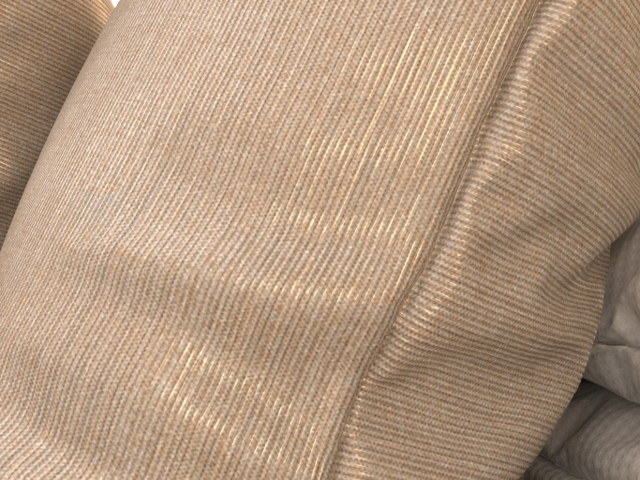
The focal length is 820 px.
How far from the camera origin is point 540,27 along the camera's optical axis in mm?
301

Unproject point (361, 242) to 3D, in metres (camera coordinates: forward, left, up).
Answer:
(0.30, -0.01, 0.00)

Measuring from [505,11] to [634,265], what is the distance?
162 millimetres

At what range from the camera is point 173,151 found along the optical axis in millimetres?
319

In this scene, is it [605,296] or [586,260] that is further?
[605,296]

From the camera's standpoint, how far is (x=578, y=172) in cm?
32

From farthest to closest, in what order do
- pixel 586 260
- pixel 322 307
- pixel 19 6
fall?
pixel 19 6 > pixel 586 260 > pixel 322 307

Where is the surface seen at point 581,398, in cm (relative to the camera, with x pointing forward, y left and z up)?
(45, -14, -9)

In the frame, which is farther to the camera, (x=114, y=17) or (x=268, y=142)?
(x=114, y=17)

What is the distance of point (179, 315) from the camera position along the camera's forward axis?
0.30 m

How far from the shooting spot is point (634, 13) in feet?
1.05

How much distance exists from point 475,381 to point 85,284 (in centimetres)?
15

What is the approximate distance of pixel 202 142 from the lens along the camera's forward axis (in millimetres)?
315

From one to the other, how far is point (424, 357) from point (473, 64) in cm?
11

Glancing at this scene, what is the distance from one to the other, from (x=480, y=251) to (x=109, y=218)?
0.14 meters

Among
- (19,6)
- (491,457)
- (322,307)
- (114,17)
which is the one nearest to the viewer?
(322,307)

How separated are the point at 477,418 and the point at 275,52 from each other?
162 millimetres

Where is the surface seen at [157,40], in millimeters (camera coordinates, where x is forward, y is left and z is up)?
(344, 67, 82)

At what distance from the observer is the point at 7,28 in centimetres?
46

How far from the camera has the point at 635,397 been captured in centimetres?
39

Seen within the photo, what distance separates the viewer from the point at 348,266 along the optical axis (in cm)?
29

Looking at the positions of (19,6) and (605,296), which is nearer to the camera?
(605,296)

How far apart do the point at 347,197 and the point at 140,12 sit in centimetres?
14
